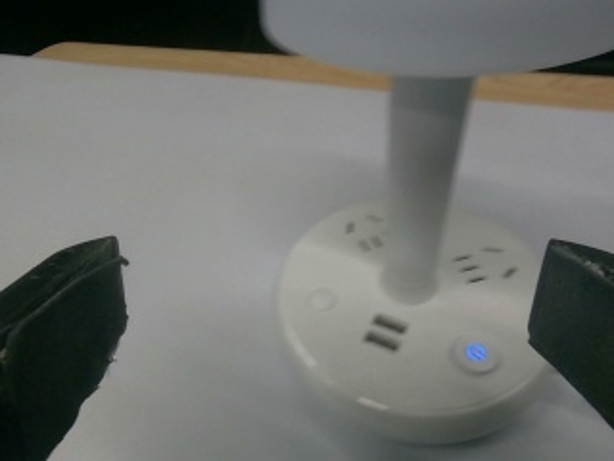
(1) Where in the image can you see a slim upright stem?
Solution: column 419, row 183
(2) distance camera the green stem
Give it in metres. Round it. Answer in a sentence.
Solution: I can't tell, because I don't see any green stem.
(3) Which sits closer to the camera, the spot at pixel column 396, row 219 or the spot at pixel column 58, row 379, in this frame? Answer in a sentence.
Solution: The spot at pixel column 58, row 379 is closest.
